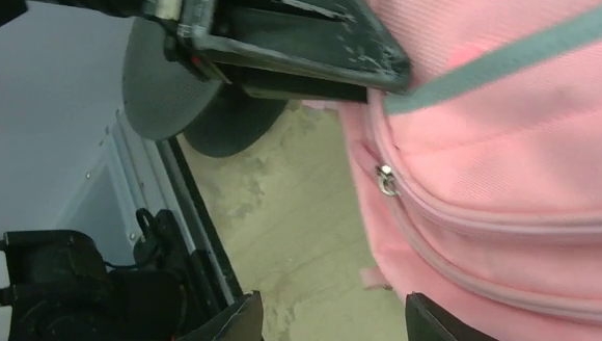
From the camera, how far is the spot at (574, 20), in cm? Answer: It's about 12.5 centimeters away.
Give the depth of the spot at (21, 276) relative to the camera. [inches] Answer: I'd say 12.7 inches.
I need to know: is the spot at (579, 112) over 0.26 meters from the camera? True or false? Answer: false
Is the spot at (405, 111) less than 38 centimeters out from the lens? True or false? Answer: true
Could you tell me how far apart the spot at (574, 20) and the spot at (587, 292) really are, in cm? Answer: Best guess: 8.8 centimeters.
